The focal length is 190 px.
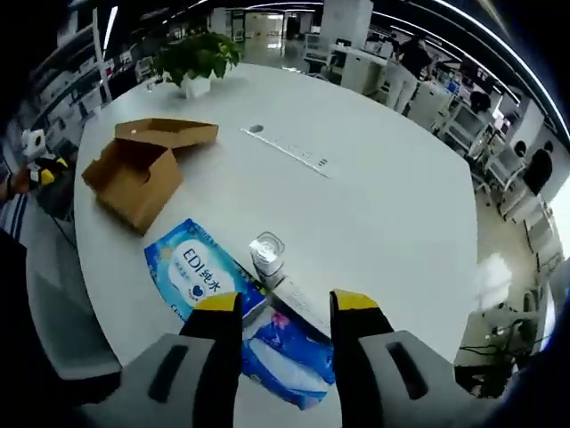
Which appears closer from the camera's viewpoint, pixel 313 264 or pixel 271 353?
pixel 271 353

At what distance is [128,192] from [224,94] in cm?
59.7

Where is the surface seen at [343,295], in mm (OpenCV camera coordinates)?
(33, 49, 97)

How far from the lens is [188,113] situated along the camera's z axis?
54.8cm

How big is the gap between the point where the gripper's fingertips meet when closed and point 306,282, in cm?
15.1

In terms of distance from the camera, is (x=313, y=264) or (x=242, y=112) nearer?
(x=313, y=264)

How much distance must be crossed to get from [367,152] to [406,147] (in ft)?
0.595

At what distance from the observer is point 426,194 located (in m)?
0.382

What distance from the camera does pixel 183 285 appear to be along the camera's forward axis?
8.40 inches

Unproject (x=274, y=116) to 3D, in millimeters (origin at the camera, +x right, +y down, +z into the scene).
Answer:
(-33, -288, 523)

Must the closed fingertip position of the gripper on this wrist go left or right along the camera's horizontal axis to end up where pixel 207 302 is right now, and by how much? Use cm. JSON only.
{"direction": "left", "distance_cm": 5.5}

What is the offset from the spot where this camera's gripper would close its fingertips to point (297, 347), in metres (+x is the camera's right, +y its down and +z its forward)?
(0.002, 0.100, 0.045)

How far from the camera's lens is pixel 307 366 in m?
0.155

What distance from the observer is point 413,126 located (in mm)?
597

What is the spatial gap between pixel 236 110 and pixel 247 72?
0.525m

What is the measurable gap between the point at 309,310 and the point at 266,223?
172mm

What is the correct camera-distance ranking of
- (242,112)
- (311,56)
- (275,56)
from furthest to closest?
(275,56), (311,56), (242,112)

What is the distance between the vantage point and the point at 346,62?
2.093 m

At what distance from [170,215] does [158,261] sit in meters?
0.118

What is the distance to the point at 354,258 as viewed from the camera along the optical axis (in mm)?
291

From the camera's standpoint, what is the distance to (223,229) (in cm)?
31.1

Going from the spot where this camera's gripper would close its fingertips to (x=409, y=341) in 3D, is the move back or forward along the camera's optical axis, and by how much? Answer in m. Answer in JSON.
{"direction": "back", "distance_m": 0.078}

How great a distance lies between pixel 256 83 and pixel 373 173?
26.55 inches

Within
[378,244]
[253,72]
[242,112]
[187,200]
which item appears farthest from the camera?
[253,72]

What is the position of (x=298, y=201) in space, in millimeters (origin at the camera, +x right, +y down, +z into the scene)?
(25, -18, 351)

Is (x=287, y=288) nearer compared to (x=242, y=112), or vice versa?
(x=287, y=288)

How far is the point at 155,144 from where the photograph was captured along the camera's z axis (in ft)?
1.013
